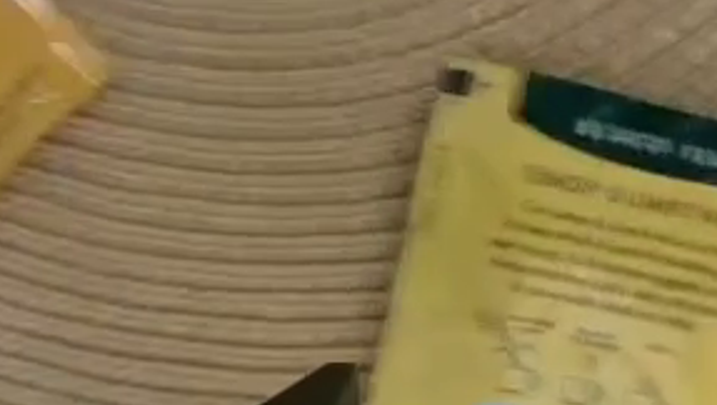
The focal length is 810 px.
[request] Which of the point at (x=638, y=28) and the point at (x=380, y=371) is at the greater distance from the camera?
[reply] The point at (x=380, y=371).
[request] How far off is the point at (x=278, y=201) from whoever took this picture?
[reply] Around 136 millimetres.
[request] If I'm looking through this camera, how far away is the point at (x=565, y=108)?
[reply] Around 120 millimetres.
[request] distance camera the point at (x=106, y=53)
[reply] Around 133 millimetres.
